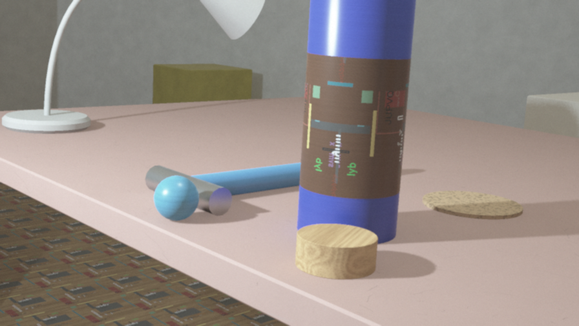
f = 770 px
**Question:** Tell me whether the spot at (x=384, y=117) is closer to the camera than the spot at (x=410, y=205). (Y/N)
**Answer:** Y

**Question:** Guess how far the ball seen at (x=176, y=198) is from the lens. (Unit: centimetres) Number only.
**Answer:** 66.4

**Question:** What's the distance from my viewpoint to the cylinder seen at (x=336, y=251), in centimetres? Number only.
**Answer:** 55.4

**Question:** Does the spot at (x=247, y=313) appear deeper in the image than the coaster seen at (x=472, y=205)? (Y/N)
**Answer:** Y

